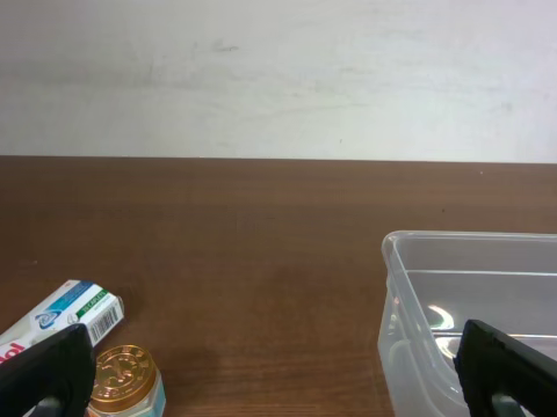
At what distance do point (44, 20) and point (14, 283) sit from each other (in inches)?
14.75

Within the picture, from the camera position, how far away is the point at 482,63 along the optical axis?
0.583m

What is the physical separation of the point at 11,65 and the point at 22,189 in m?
0.187

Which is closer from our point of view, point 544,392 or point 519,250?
point 544,392

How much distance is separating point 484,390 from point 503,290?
0.250m

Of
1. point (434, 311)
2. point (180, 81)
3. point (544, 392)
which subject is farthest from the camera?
point (180, 81)

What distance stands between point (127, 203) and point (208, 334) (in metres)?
0.246

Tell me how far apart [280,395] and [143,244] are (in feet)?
0.744

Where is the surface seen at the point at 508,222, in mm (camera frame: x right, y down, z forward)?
(297, 19, 481)

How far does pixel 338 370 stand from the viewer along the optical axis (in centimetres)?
28.7

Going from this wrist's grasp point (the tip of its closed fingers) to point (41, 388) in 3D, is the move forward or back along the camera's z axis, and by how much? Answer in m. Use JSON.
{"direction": "back", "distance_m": 0.021}

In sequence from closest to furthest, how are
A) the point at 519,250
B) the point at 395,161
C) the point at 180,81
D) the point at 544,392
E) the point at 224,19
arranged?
the point at 544,392, the point at 519,250, the point at 224,19, the point at 180,81, the point at 395,161

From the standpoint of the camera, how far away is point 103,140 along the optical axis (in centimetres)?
60.1

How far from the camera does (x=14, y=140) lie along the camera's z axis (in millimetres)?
590

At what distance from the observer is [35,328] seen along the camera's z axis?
267 millimetres

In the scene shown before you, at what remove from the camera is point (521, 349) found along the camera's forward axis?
7.6 centimetres

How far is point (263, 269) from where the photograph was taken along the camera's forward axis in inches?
15.12

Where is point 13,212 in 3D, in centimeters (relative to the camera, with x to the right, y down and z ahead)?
(-32.3, 0.5, 45.7)

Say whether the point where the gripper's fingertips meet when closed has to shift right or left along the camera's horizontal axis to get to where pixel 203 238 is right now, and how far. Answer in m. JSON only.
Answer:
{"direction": "left", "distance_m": 0.084}

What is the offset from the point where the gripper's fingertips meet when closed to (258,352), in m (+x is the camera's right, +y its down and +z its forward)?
(-0.016, 0.080, 0.202)

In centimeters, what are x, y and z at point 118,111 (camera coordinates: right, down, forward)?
(-24.6, -14.9, 58.1)

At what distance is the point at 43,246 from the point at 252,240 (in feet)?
0.734

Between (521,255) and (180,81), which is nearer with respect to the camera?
(521,255)

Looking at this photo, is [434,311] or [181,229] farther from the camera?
[181,229]

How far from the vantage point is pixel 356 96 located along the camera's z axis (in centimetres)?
59.7

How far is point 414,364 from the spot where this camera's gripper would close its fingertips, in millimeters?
138

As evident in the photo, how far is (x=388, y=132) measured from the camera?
2.059 feet
